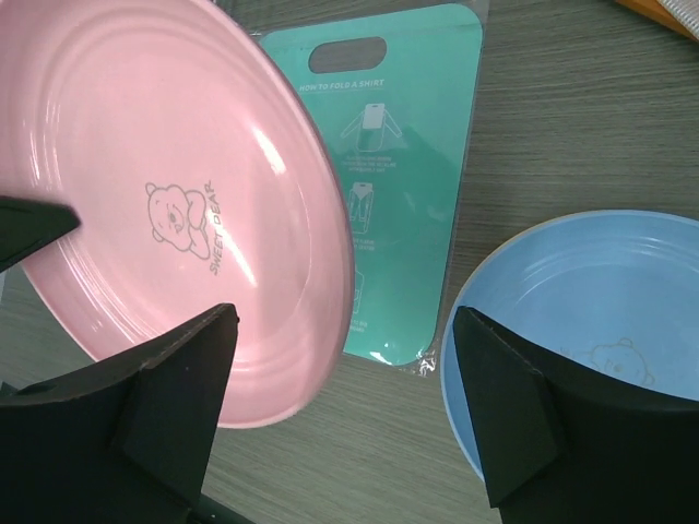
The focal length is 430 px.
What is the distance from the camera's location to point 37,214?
21.5 centimetres

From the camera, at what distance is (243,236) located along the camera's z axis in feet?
0.60

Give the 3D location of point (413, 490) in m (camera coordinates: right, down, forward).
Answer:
(0.048, 0.177, 0.327)

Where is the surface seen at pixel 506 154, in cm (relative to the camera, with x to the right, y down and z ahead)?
(11.6, -8.0, 31.7)

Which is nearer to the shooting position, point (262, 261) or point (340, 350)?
point (340, 350)

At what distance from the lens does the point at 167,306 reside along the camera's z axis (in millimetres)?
223

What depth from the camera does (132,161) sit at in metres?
0.20

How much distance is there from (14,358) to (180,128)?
0.65 meters

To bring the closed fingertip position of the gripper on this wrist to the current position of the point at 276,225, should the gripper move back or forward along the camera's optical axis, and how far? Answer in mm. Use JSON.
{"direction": "forward", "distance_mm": 21}

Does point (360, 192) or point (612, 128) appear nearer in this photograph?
point (612, 128)

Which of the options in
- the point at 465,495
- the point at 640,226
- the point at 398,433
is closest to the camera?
the point at 640,226

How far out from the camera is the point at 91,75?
0.18 m

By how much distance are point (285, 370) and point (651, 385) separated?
217 millimetres

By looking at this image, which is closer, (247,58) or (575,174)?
(247,58)

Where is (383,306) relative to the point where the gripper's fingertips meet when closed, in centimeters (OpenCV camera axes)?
(3.0, 1.9, 20.4)

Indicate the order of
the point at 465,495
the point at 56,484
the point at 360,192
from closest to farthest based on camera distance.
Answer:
the point at 56,484 → the point at 465,495 → the point at 360,192

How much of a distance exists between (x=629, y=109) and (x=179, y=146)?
0.28m

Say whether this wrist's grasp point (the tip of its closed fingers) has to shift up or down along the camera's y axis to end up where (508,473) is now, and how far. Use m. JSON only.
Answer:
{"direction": "down", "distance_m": 0.030}

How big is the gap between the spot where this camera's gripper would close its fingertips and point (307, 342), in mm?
35

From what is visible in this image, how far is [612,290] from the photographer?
0.864 feet

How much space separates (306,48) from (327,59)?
3.0 cm

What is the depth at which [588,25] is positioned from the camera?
0.30m

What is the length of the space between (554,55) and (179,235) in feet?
0.94

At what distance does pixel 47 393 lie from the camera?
0.226ft

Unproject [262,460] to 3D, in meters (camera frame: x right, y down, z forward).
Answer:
(-0.083, 0.186, 0.398)

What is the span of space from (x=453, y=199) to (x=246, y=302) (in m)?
0.20

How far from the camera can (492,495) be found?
4.21 inches
